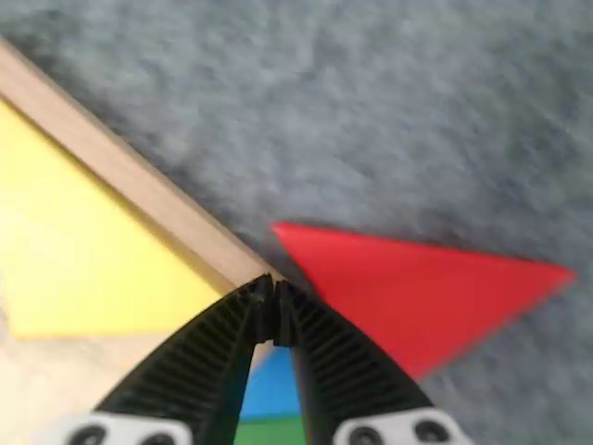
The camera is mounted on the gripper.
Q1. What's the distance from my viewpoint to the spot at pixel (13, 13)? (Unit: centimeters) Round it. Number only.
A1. 12

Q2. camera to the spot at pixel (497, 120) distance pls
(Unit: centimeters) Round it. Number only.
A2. 13

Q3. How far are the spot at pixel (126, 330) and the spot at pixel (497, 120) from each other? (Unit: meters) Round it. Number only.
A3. 0.13

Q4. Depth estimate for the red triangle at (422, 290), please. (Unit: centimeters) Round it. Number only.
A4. 13

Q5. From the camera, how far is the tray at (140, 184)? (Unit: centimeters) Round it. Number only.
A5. 12

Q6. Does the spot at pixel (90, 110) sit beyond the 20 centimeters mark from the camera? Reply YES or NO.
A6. NO.

